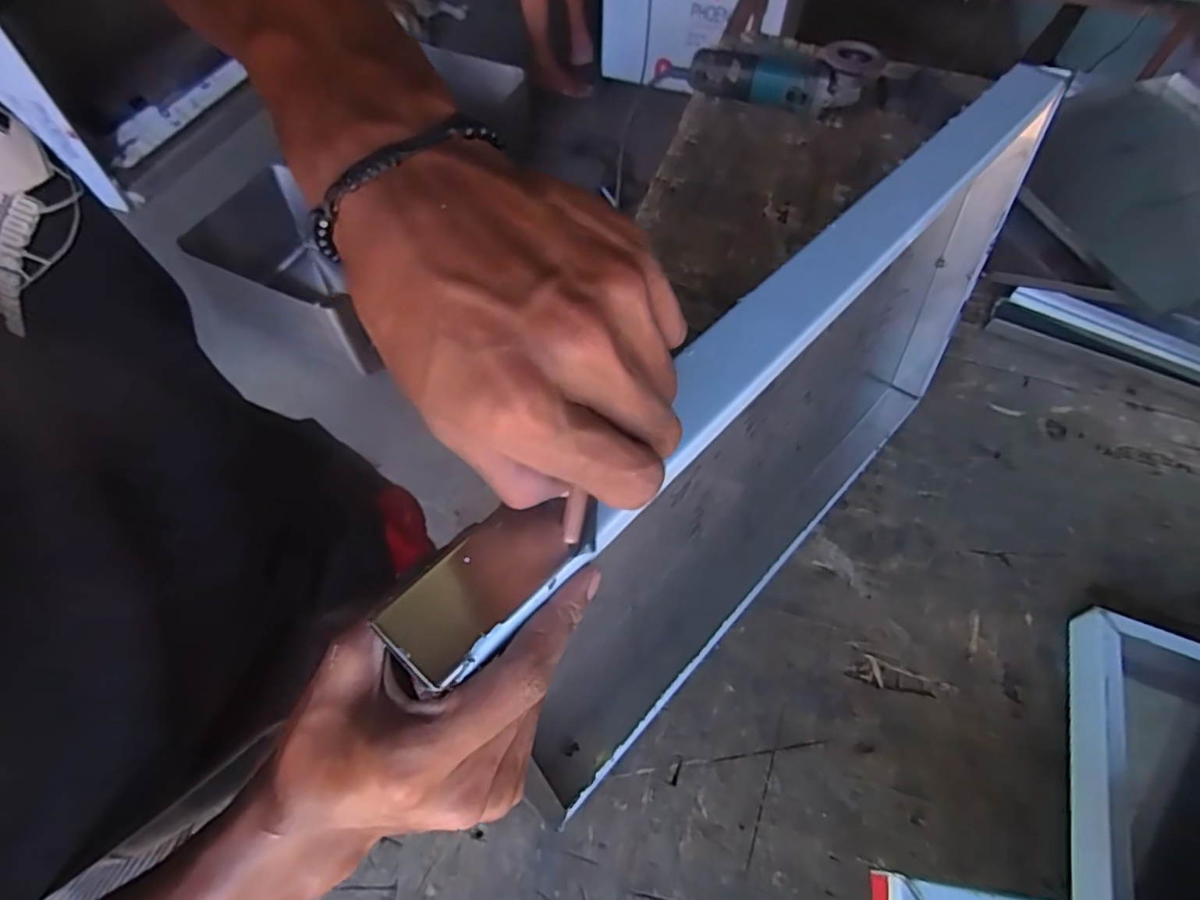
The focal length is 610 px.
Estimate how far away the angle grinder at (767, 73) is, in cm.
98.1
